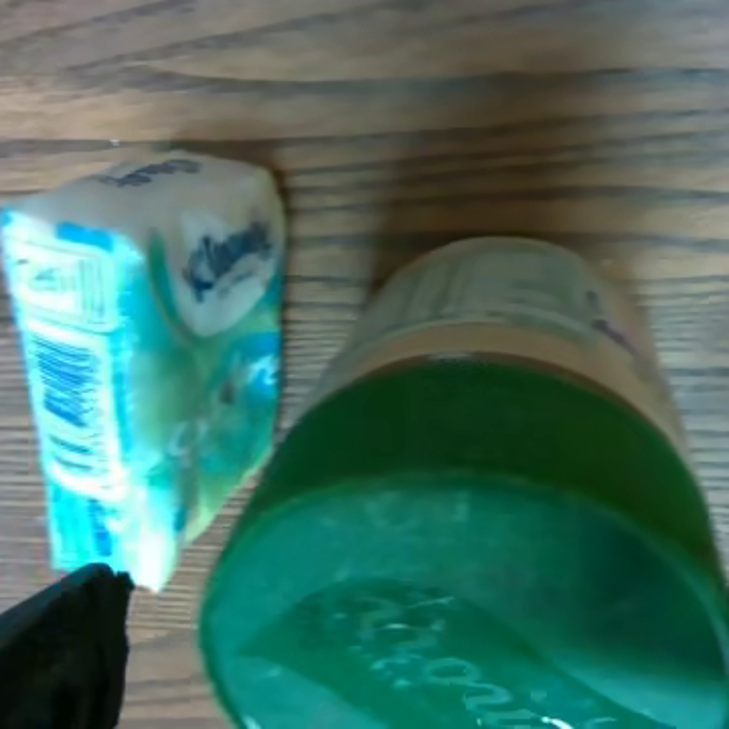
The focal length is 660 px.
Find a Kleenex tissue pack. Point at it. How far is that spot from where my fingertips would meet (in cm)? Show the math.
Where the fingertips would meet: at (442, 602), depth ≈ 9.5 cm
Kleenex tissue pack: at (140, 246), depth ≈ 9.6 cm
Ahead = object depth - fingertip depth = 9.6 - 9.5 = 0.1 cm
Right of the fingertips ≈ -4.4 cm
Down from the fingertips ≈ -5.2 cm
Straight-line distance = √(ahead² + right² + down²) = √(0.1² + (-4.4)² + (-5.2)²) = 6.8 cm
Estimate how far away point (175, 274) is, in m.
0.10
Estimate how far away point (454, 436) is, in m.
0.07
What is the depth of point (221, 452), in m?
0.14
